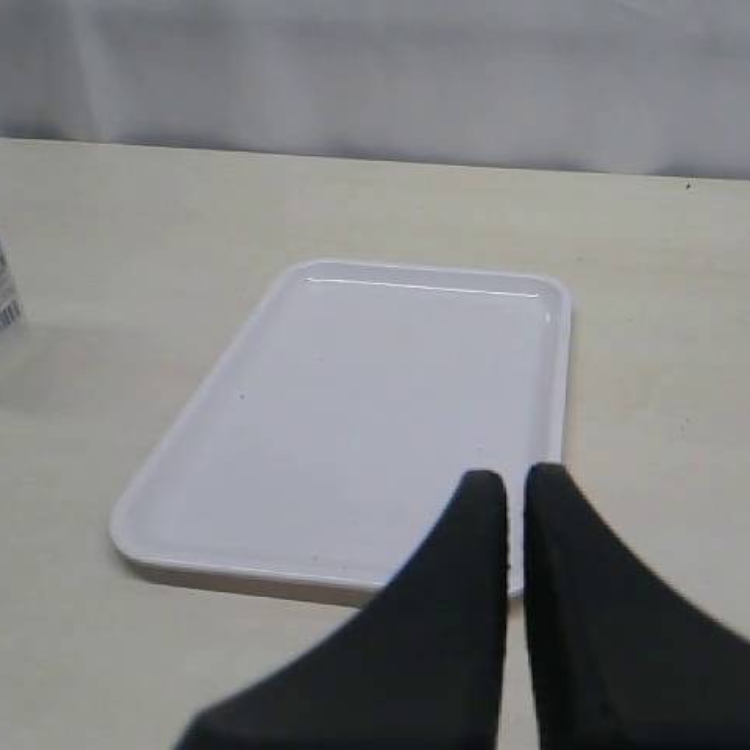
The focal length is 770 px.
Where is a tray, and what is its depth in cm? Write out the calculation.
Position in the image: (369, 383)
Endpoints: (183, 411), (561, 442)
Apparent size = √((561 − 183)² + (442 − 411)²) = 379 px
Physical size ≈ 20.0 cm
Distance from the camera = focal length × physical size ÷ apparent size = 770 × 20.0 ÷ 379 = 40.6 cm
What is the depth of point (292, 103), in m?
0.719
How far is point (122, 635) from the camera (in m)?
0.310
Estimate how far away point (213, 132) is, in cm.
74.7
